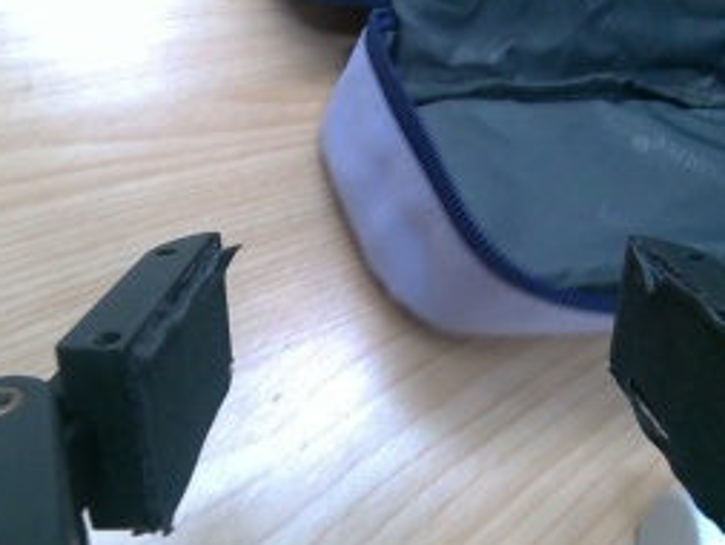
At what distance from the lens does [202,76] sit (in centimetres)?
22.2

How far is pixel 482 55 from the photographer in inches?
9.26

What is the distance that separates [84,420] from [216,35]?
195 mm

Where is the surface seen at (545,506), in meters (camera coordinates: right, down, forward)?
(0.047, 0.060, 0.156)

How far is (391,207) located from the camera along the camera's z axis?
168 mm

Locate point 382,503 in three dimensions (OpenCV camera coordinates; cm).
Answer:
(0.5, 5.6, 14.9)

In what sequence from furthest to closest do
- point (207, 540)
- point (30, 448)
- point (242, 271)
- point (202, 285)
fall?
1. point (242, 271)
2. point (207, 540)
3. point (202, 285)
4. point (30, 448)

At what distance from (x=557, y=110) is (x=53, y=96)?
0.584 feet

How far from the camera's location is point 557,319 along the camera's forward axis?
152 millimetres

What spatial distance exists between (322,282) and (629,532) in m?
0.106

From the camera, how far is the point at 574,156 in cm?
22.5

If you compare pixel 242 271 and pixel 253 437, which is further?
pixel 242 271

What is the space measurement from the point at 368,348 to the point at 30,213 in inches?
4.00

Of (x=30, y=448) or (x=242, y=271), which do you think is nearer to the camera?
(x=30, y=448)

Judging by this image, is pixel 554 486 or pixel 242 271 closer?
pixel 554 486

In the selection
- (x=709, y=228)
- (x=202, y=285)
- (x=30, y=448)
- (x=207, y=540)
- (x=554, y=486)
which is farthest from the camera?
(x=709, y=228)

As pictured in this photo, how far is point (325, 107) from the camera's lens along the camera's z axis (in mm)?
225

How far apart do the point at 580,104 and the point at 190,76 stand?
148 mm

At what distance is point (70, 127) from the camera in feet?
0.648

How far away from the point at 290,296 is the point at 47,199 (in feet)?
0.247

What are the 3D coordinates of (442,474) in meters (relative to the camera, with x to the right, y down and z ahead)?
(0.020, 0.051, 0.156)

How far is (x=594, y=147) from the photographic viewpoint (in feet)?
0.756

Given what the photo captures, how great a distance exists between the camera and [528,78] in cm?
24.2
